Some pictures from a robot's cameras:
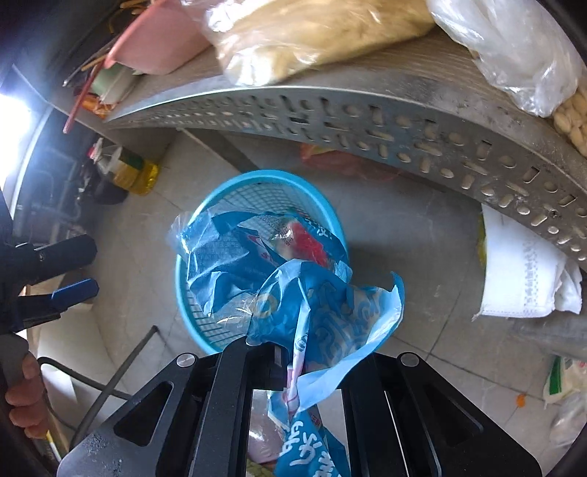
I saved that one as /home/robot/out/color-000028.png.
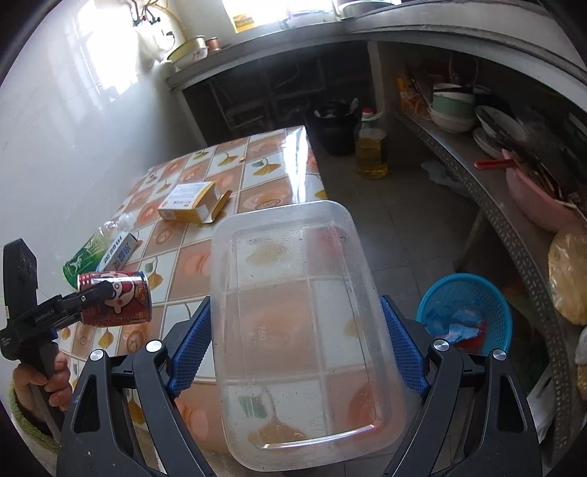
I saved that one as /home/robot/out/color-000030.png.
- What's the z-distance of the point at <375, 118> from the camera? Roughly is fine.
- approx. 820 millimeters
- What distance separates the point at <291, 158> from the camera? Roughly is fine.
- approx. 405 millimeters
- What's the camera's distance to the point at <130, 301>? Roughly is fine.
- approx. 188 millimeters
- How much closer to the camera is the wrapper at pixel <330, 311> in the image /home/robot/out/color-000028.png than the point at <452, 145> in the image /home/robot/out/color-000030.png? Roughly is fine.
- 423 millimeters
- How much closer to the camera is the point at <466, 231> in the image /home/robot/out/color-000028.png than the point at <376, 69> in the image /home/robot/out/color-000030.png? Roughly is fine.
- 376 millimeters
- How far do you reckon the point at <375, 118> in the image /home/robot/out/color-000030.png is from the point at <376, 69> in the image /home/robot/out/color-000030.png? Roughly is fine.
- approx. 233 millimeters
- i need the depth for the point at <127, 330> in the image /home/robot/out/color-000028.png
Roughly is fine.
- approx. 667 millimeters
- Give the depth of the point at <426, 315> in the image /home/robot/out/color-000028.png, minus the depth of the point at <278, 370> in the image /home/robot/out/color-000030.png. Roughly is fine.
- 223 millimeters
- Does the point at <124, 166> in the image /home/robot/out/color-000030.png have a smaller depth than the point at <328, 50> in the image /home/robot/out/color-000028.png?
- no
